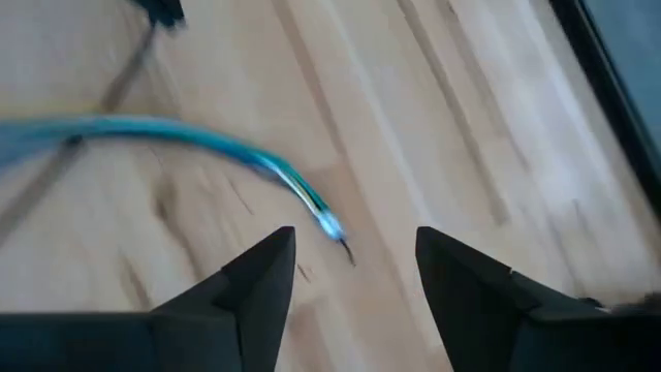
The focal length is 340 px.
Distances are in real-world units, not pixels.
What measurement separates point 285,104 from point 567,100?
30.9 centimetres

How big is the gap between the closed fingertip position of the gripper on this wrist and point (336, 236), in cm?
13.3

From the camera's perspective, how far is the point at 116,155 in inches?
8.13

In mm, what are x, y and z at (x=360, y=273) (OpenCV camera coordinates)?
(24, 64, 243)

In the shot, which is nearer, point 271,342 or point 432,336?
point 271,342

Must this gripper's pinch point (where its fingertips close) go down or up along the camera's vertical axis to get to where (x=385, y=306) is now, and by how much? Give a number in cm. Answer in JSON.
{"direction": "down", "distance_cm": 7.0}

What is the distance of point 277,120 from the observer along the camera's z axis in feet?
0.803

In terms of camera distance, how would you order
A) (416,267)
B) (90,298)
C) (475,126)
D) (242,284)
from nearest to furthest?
(242,284) → (90,298) → (416,267) → (475,126)

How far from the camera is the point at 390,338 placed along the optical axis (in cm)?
24.0

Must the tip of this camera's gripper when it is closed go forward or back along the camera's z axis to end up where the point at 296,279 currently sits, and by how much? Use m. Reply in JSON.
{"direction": "forward", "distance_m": 0.118}

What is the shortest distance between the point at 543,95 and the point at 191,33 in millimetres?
340

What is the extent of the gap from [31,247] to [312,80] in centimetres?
20.7

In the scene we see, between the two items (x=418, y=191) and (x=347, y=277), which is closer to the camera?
(x=347, y=277)

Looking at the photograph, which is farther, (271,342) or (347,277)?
(347,277)

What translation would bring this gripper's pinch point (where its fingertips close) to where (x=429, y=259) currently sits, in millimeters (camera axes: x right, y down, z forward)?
(18, 3, -13)

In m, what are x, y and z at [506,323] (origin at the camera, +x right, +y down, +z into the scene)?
(0.034, 0.026, 0.062)

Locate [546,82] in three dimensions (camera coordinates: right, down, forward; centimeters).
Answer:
(23.2, -11.0, 35.0)

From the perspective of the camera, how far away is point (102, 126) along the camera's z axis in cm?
20.6

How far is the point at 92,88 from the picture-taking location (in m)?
0.210

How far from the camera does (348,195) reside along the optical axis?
0.251 m

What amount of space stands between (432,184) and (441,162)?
0.89 inches

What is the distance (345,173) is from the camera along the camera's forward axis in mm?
254

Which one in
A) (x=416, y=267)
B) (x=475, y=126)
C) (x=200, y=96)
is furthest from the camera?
(x=475, y=126)

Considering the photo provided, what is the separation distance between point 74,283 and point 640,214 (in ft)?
1.691

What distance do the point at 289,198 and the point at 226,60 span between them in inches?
4.36

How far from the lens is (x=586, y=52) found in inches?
14.44

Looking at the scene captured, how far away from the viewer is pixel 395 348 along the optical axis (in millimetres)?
239
